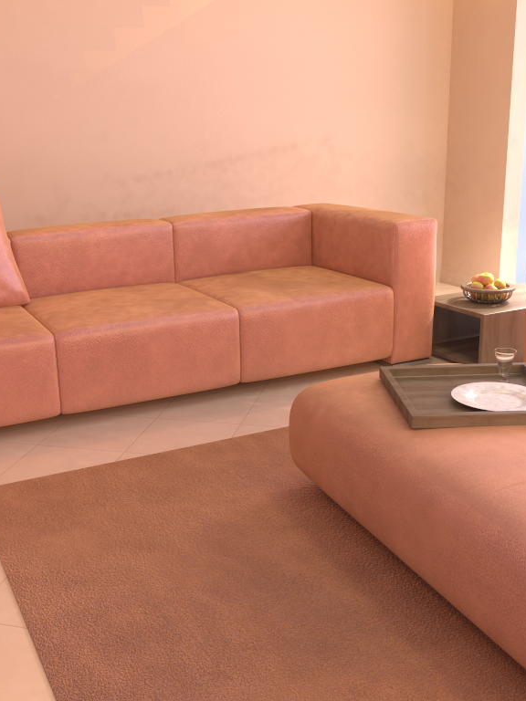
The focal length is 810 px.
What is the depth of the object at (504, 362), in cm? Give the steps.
Edge pixels: (505, 347), (505, 381)
Real span ≈ 9.6 cm
Span in pixels = 381 - 347 = 34 px
Distance from the camera = focal length · real span / span in pixels = 810 · 9.6 / 34 = 228.7 cm
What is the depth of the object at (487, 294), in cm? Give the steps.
Edge pixels: (460, 286), (514, 290)
Real span ≈ 24.6 cm
Span in pixels = √((514 - 460)² + (290 - 286)²) = 54 px
Distance from the camera = focal length · real span / span in pixels = 810 · 24.6 / 54 = 369.0 cm
